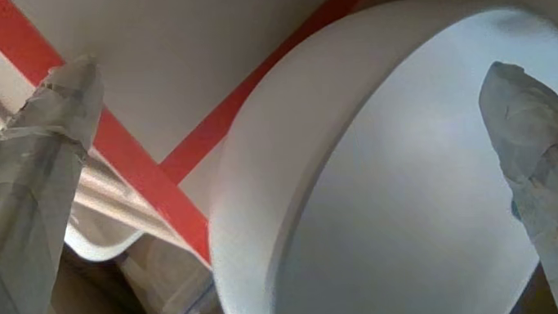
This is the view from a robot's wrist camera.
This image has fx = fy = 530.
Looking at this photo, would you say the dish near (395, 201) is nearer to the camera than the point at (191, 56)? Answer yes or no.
no
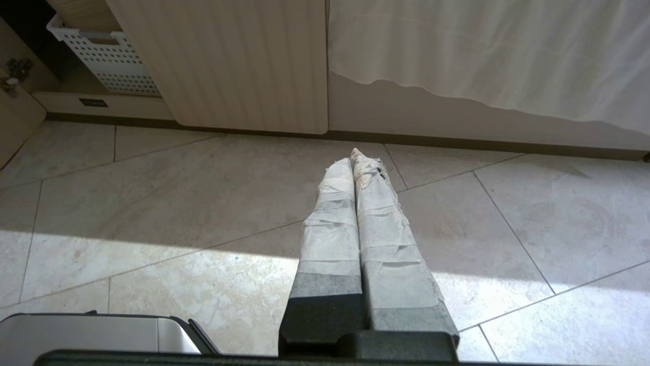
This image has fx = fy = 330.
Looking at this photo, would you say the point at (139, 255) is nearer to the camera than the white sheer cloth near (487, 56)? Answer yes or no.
no
